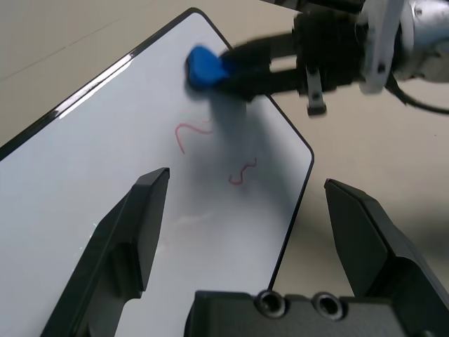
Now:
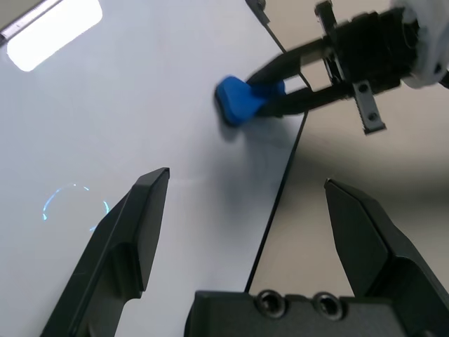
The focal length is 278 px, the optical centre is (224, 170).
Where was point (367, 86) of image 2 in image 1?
moved
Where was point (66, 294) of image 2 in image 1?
on the gripper
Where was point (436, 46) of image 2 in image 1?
moved
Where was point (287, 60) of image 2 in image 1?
moved
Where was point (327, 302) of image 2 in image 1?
on the gripper
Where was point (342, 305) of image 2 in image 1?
on the gripper
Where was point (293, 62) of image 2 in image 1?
moved
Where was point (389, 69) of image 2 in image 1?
moved
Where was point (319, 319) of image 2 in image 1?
on the gripper
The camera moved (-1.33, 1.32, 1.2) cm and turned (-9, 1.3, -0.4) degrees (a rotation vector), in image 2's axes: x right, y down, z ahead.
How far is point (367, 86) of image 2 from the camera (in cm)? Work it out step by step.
Match in image 1: it moved, so can't triangulate
Depth by eye ≈ 20.2 cm
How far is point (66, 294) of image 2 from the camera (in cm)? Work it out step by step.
Match in image 1: it moves with the camera, so can't triangulate
Depth by eye ≈ 6.2 cm
